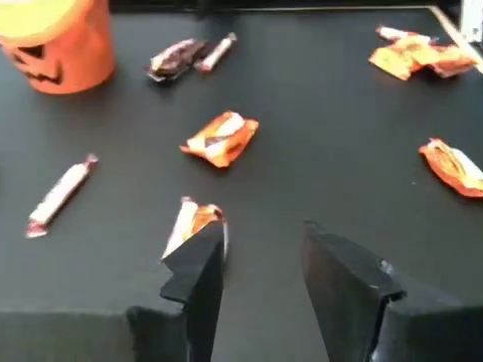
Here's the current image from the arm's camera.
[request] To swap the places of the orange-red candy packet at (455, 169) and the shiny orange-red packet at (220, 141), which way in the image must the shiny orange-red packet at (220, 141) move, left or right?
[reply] right
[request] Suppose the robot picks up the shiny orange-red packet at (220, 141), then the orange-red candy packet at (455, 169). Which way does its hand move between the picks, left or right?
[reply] right
